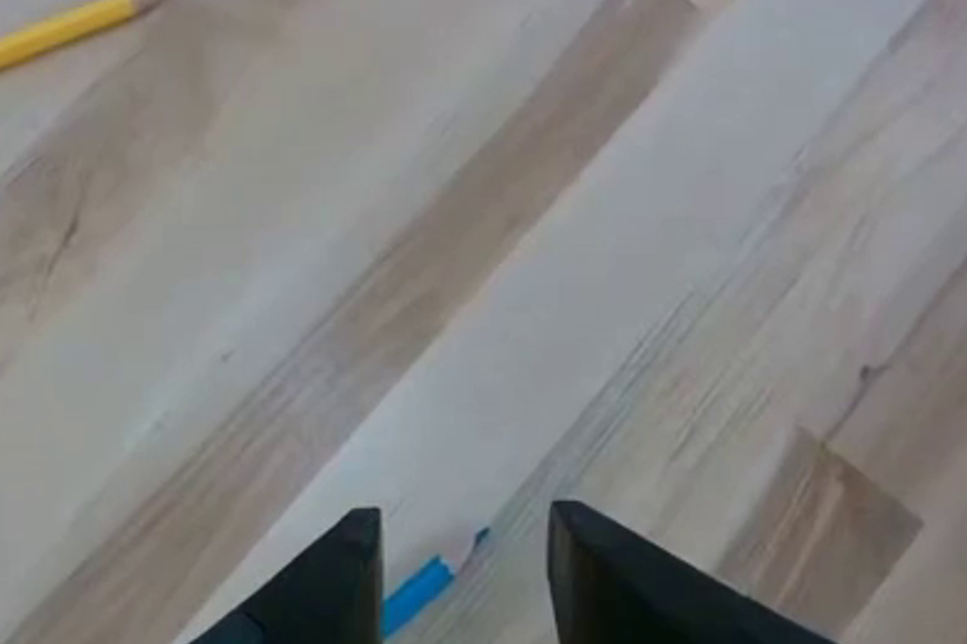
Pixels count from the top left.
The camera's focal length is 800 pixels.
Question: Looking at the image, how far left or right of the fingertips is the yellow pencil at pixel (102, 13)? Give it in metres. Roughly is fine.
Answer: 0.10 m left

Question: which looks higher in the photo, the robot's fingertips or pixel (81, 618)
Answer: the robot's fingertips

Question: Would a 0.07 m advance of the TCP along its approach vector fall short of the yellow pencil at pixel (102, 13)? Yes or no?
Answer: yes

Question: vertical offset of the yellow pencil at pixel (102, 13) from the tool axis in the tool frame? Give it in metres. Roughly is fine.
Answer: 0.08 m up

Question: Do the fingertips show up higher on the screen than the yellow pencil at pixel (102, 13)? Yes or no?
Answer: no

